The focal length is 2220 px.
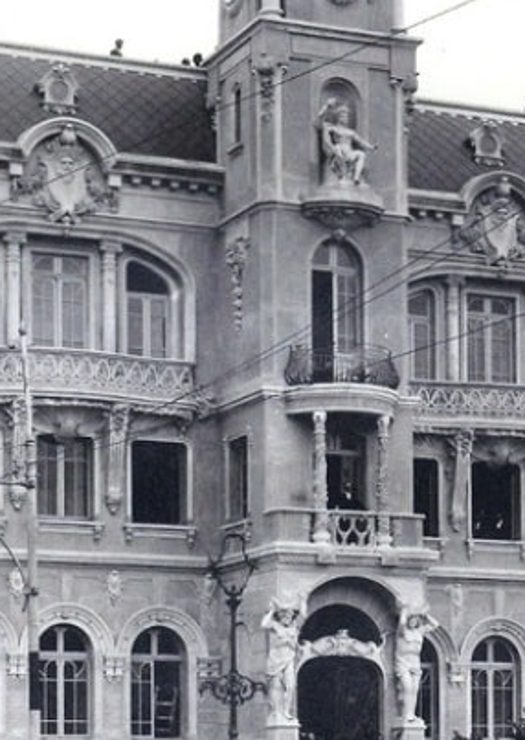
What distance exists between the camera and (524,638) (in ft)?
187

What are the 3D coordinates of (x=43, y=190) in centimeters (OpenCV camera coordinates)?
(-519, -426, 5225)

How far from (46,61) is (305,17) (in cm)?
656

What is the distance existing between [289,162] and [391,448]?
23.8ft

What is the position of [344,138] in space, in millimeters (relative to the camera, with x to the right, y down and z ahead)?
(1963, -5546, 53096)

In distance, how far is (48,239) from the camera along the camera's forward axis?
173 feet

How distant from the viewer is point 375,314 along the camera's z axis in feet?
177

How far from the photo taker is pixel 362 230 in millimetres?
53724

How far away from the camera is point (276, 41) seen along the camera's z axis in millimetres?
52853

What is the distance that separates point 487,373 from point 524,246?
11.5 ft

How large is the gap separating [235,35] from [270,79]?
2.03m

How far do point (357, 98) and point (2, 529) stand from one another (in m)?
13.5

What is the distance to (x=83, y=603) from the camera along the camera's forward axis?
52.3 metres

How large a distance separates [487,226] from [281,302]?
26.2 ft

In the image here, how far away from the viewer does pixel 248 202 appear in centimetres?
5302

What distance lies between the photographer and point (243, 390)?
2087 inches

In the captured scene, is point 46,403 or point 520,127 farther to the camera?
point 520,127

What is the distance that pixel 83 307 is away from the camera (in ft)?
175

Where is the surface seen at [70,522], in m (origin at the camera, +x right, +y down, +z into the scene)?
(-4.53, 3.60, 52.45)
